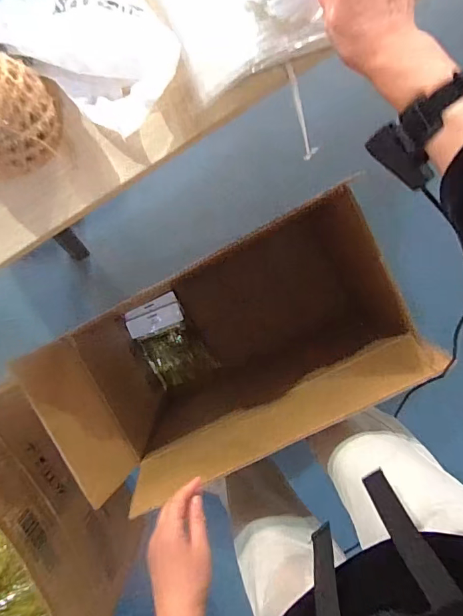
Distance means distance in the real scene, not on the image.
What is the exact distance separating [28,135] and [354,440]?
68.2 centimetres

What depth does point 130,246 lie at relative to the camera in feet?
4.569

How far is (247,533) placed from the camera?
0.878 m

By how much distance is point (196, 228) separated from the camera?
4.640ft

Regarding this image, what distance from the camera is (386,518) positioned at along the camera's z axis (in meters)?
0.526

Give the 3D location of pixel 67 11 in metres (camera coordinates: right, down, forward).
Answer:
(-0.201, -0.361, 0.551)

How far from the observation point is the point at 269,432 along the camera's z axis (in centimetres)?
87.3

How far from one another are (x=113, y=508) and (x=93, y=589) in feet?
0.731

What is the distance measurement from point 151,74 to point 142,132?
0.072 meters

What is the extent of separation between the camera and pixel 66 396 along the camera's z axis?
86.2 cm

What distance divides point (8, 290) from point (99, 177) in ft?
3.315

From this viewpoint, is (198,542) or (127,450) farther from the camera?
(127,450)

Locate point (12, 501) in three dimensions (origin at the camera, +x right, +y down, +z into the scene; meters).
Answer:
(-0.445, 0.393, 0.877)

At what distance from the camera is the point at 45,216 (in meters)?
0.626

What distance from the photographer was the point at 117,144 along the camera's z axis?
60.1 centimetres

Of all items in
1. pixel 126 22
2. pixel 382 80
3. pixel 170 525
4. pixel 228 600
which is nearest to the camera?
pixel 382 80

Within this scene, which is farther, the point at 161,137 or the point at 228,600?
the point at 228,600

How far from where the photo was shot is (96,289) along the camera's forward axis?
1402mm

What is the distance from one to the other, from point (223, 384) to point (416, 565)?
89.0 centimetres

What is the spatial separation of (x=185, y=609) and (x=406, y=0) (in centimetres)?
61.8

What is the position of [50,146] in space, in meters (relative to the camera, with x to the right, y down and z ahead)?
(-0.228, -0.204, 0.564)

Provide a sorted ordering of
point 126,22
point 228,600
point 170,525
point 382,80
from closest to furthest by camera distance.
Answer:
point 382,80 < point 170,525 < point 126,22 < point 228,600

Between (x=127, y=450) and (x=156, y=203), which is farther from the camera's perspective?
(x=156, y=203)
